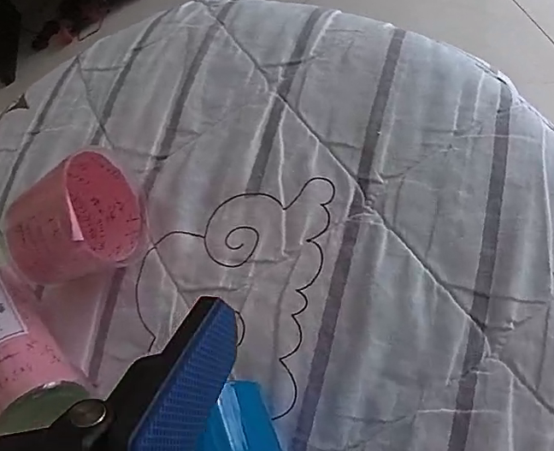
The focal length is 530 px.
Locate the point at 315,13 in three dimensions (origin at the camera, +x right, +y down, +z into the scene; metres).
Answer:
(0.022, -0.141, 0.333)

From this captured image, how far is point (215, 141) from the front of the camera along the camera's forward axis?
0.308 m

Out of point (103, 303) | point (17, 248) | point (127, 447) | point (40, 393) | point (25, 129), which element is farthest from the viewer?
point (25, 129)

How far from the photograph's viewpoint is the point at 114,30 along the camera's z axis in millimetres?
1540

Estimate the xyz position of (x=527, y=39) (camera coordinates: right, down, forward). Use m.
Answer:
(0.577, -0.435, 1.078)

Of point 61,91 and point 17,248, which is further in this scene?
point 61,91

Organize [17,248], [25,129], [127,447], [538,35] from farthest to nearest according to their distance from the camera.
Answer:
1. [538,35]
2. [25,129]
3. [17,248]
4. [127,447]

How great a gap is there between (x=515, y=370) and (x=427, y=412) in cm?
4.3

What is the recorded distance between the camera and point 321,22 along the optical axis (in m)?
0.324

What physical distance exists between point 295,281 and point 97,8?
5.345ft

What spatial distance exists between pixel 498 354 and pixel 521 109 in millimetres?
136

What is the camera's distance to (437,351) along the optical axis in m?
0.224

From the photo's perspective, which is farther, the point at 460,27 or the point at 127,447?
the point at 460,27

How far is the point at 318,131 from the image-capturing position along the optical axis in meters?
0.289

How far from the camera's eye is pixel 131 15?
153.5 centimetres

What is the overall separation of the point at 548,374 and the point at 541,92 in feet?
3.278

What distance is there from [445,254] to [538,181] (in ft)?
0.198

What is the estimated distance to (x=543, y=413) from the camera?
0.197 m

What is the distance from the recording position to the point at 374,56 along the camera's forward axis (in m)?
0.297

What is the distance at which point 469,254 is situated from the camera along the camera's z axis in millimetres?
235

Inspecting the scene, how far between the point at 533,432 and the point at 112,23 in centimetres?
166.7

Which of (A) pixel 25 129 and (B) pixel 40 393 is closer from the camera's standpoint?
(B) pixel 40 393

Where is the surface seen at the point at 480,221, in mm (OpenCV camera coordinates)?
(97, -1, 239)
